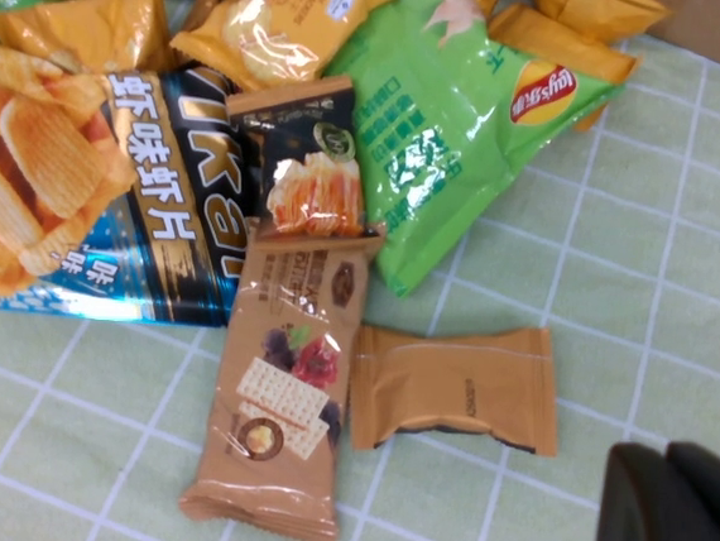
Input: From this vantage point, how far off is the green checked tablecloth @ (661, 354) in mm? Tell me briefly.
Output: From the lens, the green checked tablecloth @ (661, 354) is about 348 millimetres away.
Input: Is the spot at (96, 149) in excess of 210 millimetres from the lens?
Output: Yep
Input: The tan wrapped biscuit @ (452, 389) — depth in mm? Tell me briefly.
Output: The estimated depth of the tan wrapped biscuit @ (452, 389) from the camera is 305 millimetres.
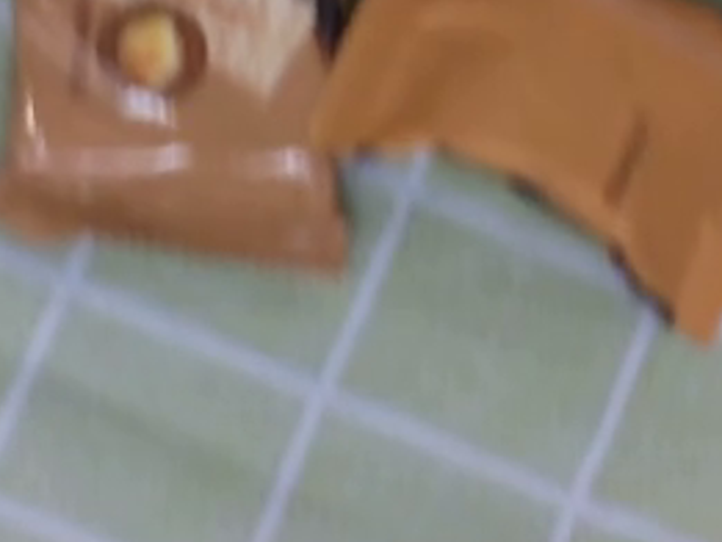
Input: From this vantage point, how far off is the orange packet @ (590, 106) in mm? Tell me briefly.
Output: From the lens, the orange packet @ (590, 106) is about 269 millimetres away.
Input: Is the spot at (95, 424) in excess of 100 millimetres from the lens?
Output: Yep
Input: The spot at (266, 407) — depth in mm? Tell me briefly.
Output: The estimated depth of the spot at (266, 407) from the camera is 278 millimetres.
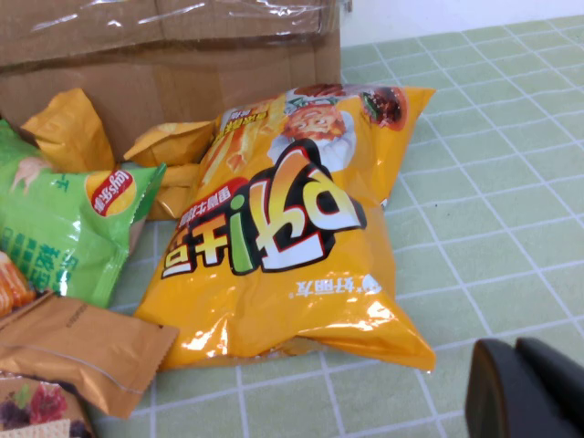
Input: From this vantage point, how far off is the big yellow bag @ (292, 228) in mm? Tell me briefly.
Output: From the lens, the big yellow bag @ (292, 228) is about 300 millimetres away.
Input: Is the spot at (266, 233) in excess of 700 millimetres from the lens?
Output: Nope
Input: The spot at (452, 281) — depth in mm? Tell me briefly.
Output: The estimated depth of the spot at (452, 281) from the camera is 339 millimetres.
